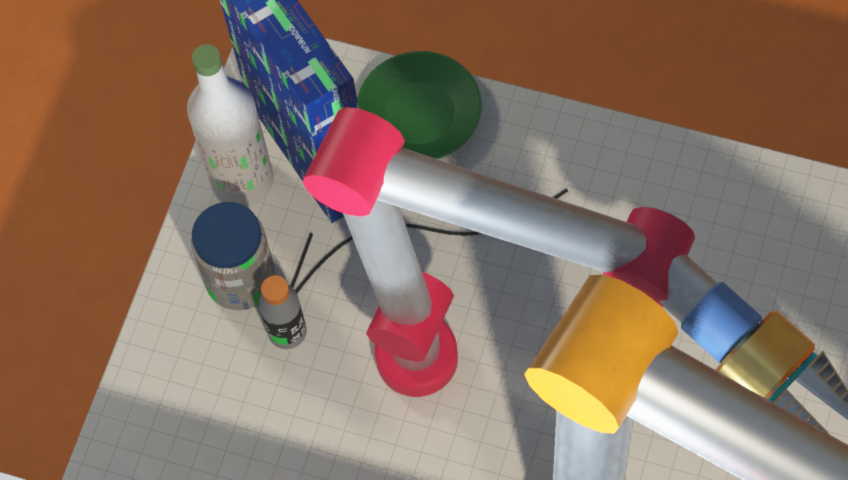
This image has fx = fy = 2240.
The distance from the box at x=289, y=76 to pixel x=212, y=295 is 0.3 metres.
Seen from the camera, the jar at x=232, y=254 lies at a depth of 2.5 metres.
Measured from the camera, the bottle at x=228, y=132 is 2.5 metres away.
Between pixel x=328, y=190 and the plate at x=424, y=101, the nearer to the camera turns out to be pixel x=328, y=190.
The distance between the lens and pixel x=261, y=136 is 2.6 metres.
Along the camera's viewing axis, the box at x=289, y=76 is 2.4 metres out.
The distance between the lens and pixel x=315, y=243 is 2.6 metres.
